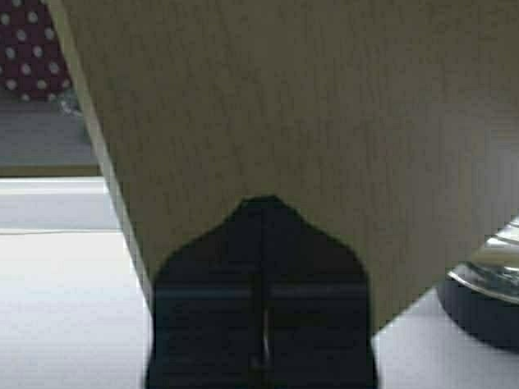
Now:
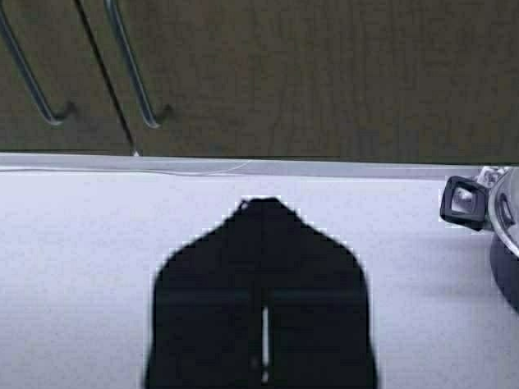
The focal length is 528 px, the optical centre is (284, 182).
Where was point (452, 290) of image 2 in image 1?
[419, 312]
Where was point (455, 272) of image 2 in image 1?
[421, 299]
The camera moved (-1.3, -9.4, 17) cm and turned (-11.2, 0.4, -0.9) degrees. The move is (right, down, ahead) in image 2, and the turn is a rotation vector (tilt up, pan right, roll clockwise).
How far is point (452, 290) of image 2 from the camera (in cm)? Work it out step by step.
Same point in image 1: (419, 312)
Lens distortion: small
Corrected for the turn = (419, 312) rotated by (11.2, -0.4, 0.9) degrees = (410, 208)
Parallax in y = 208 − 290 = -82 px
Pixels from centre = 208 − 182 = 26 px
Depth = (focal length × move down − pixels from centre × move ahead) / parallax = (528 × (-9.4) − 26 × 17) / (-82) = (-4963.2 − 442) / (-82) = -5405.2 / (-82) = 65.9 cm
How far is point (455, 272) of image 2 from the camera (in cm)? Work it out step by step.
Same point in image 1: (421, 299)
Lens distortion: small
Corrected for the turn = (421, 299) rotated by (11.2, -0.4, 0.9) degrees = (413, 196)
Parallax in y = 196 − 272 = -76 px
Pixels from centre = 196 − 182 = 14 px
Depth = (focal length × move down − pixels from centre × move ahead) / parallax = (528 × (-9.4) − 14 × 17) / (-76) = (-4963.2 − 238) / (-76) = -5201.2 / (-76) = 68.4 cm
